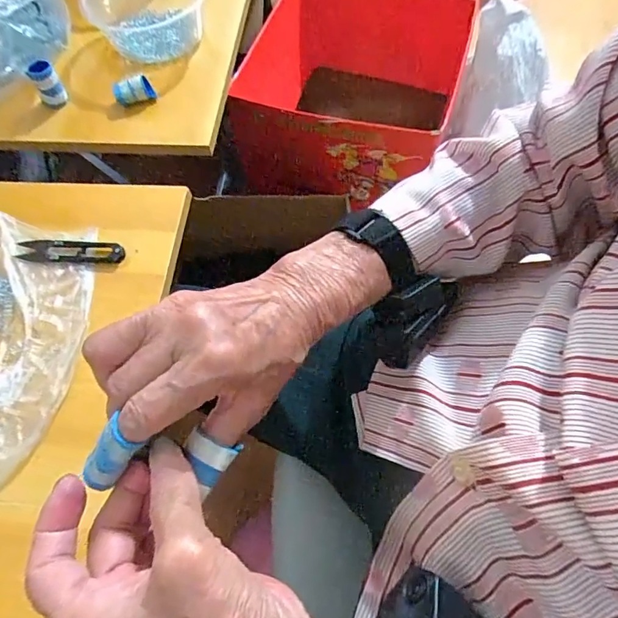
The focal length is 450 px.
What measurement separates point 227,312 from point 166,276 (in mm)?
216

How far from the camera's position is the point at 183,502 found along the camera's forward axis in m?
0.189

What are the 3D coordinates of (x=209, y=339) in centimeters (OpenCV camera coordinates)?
(-4.5, 1.4, 20.2)

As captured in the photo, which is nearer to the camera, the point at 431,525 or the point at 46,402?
the point at 431,525

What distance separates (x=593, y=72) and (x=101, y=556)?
329 mm

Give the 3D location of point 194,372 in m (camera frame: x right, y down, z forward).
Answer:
(-0.050, 0.028, 0.200)

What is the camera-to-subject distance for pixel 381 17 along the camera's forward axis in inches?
35.68

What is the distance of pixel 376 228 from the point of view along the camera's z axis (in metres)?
0.277

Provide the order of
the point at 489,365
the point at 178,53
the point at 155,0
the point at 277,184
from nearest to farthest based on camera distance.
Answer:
the point at 489,365
the point at 178,53
the point at 155,0
the point at 277,184

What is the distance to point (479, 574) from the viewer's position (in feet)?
0.735

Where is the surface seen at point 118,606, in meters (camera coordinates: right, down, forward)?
(-0.071, 0.111, 0.168)

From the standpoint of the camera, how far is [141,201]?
0.445 m

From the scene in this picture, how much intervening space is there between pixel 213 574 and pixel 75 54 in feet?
2.010

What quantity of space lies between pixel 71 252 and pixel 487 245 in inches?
14.04

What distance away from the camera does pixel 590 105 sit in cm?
23.0

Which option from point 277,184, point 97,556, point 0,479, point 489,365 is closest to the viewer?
point 97,556

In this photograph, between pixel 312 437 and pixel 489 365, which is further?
pixel 312 437

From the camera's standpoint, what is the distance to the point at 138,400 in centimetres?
20.1

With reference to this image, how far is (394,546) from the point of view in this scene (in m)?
0.276

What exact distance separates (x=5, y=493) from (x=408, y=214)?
34.5cm

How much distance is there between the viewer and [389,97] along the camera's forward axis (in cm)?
97.2

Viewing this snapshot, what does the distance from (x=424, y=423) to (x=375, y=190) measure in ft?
1.950

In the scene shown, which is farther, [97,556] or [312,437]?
[312,437]
